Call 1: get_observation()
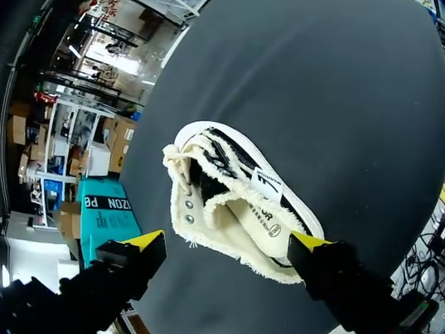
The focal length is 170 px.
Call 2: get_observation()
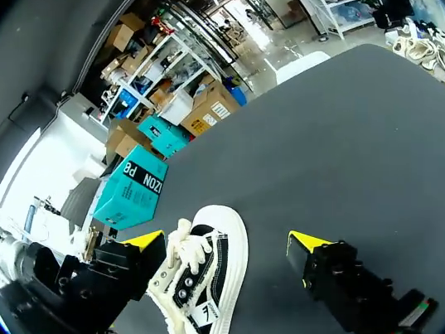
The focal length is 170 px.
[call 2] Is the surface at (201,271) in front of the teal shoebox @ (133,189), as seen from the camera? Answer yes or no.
Yes
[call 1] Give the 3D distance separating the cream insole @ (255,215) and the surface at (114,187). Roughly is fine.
20 inches
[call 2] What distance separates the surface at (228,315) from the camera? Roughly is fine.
7 inches
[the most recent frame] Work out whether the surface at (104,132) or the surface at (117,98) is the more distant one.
The surface at (104,132)
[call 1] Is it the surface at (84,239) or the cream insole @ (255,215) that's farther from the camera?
The surface at (84,239)
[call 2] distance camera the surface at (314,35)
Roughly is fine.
86 inches
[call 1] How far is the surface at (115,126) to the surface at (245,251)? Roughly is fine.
72 inches
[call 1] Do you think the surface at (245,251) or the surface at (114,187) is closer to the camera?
The surface at (245,251)
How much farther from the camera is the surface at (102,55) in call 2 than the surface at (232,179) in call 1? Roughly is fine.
75 inches
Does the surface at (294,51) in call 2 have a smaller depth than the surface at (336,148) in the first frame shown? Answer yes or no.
No
